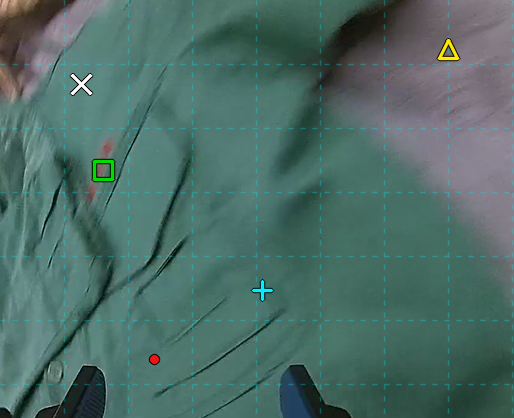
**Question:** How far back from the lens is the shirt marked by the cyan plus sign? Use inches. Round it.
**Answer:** 6 inches

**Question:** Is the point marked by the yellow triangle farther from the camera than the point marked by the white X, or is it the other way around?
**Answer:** the point marked by the white X

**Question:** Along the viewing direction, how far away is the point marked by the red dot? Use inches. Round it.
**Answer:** 7 inches

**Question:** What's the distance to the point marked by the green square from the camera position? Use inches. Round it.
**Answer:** 9 inches

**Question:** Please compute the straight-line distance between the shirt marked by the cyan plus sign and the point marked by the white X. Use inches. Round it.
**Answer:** 9 inches

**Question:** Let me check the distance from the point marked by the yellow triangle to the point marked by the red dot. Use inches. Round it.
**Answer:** 8 inches

